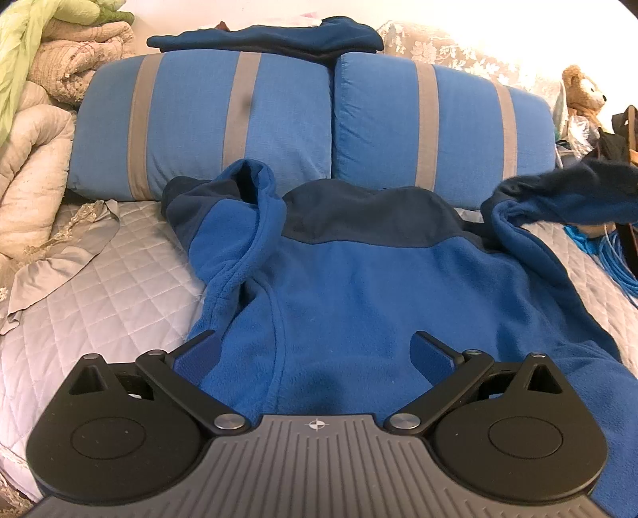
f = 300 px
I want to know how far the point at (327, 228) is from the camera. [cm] 39.2 cm
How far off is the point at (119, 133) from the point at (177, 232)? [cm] 28.3 cm
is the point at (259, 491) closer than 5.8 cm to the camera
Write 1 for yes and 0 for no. 1
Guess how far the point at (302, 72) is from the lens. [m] 0.500 m
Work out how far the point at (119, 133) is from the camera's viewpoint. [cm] 43.3 cm
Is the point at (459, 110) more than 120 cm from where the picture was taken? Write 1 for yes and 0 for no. 0
